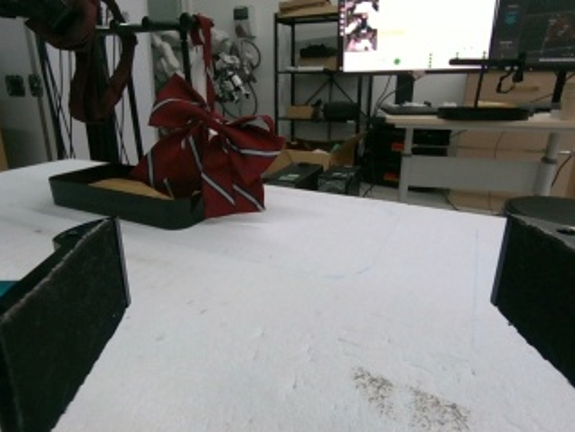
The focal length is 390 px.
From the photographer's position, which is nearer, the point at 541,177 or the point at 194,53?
the point at 194,53

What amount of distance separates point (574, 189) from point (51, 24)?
8.490ft

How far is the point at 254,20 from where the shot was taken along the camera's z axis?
3.234m

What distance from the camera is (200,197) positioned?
0.377m

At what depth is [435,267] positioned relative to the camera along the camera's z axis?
11.86 inches

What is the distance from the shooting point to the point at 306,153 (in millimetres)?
2624

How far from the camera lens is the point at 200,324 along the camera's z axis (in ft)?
0.743

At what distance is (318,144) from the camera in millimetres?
2979

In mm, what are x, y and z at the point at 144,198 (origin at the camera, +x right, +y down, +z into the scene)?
(-137, -16, 366)

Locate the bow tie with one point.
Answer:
(207, 153)

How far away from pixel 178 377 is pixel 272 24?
3.455 meters

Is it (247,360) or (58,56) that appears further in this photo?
(58,56)

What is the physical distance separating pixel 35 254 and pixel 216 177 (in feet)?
0.560

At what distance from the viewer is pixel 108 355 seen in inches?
7.85

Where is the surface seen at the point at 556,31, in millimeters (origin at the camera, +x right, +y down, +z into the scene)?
(1010, -695, 1515)

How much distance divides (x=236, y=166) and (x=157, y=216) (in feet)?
0.295

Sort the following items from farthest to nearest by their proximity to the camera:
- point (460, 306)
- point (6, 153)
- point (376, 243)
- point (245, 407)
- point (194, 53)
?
point (6, 153)
point (194, 53)
point (376, 243)
point (460, 306)
point (245, 407)

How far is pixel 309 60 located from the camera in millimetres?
3169
